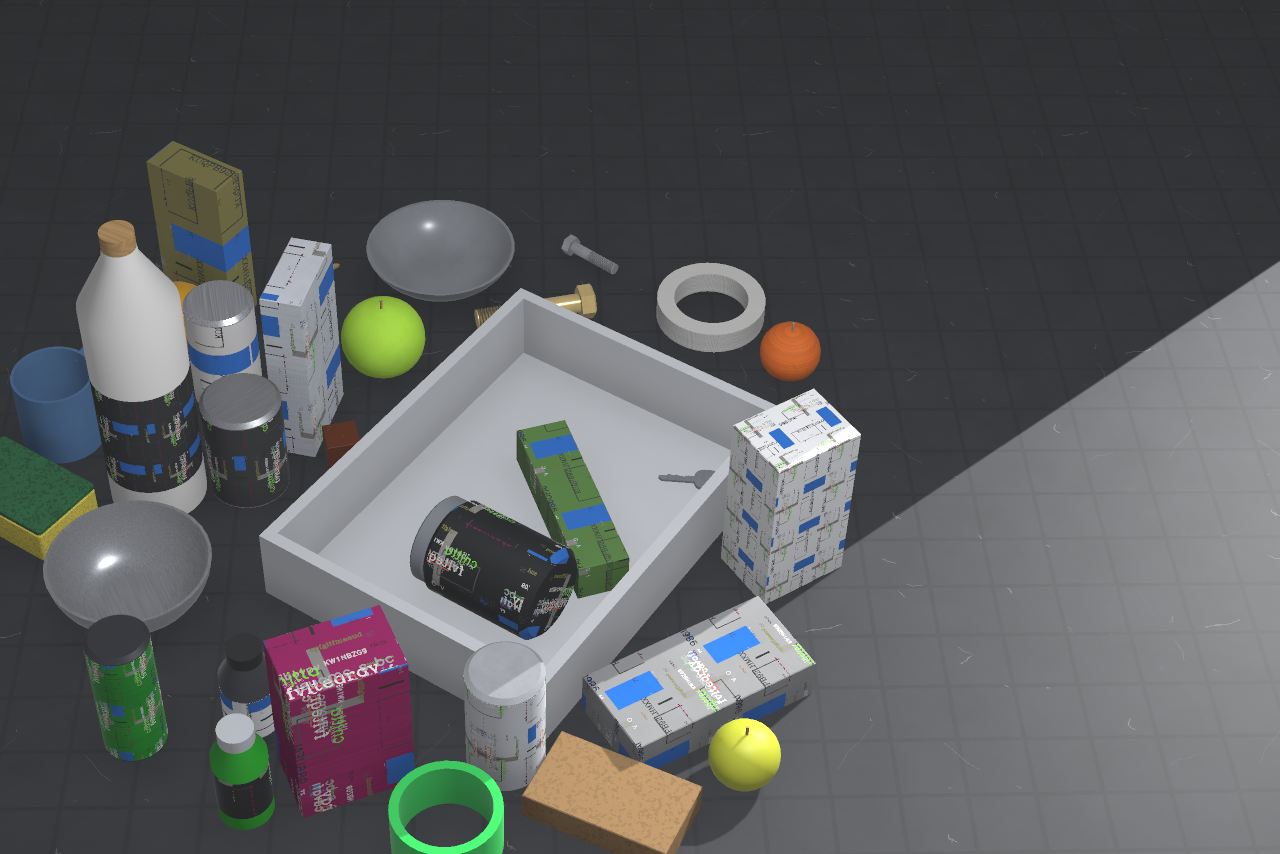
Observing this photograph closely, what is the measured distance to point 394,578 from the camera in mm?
1988

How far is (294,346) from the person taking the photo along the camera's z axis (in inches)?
78.63

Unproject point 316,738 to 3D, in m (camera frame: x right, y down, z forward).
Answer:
(-0.256, 0.246, 1.740)

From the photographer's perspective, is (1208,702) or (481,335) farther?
(481,335)

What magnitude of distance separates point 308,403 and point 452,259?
319mm

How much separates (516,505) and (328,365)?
0.736ft

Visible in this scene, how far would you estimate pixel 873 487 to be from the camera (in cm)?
209.5

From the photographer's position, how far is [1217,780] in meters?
1.86

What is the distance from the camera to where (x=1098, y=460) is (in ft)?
6.99

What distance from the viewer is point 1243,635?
1.98 metres

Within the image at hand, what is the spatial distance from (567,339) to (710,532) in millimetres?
265

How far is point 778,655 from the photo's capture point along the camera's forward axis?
6.197 ft

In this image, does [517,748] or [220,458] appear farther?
[220,458]

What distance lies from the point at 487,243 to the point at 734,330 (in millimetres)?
288

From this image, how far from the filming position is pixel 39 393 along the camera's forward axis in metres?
2.10

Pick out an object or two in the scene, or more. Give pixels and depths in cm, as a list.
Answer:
- jar (493, 566): 189.5 cm
- box (340, 709): 172.8 cm

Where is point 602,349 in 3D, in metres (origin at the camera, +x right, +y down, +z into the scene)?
(-0.036, -0.075, 2.135)
